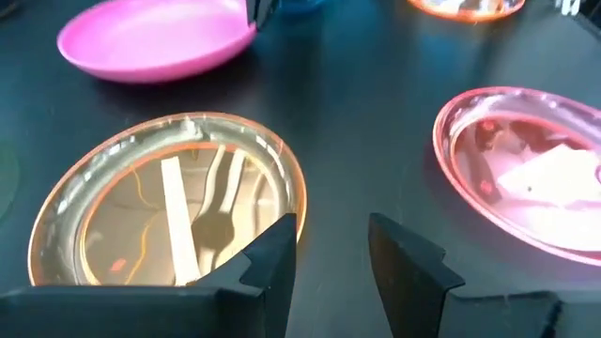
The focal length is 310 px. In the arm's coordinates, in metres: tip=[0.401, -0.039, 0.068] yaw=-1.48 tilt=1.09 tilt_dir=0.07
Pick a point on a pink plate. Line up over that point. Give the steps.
Pink plate: pixel (136, 41)
Where the gripper would land: (319, 300)
Offset right in the picture ≈ -0.193 m
Offset up in the picture ≈ 0.273 m
Picture right, in the arm's axes = (cos(yaw), sin(yaw)) = (cos(-1.48), sin(-1.48)) = (0.091, -0.996)
Picture up, in the arm's axes = (-sin(yaw), cos(yaw)) = (0.996, 0.091)
Move = offset right × picture right + offset up × picture up = -0.193 × (0.091, -0.996) + 0.273 × (0.996, 0.091) = (0.254, 0.217) m
Goal = tip + move = (0.401, -0.039) + (0.254, 0.217) = (0.655, 0.178) m
Distance to move = √(0.254² + 0.217²) = 0.334 m
Lined up to begin with (within 0.02 m)? 0.334 ≥ 0.02, so no
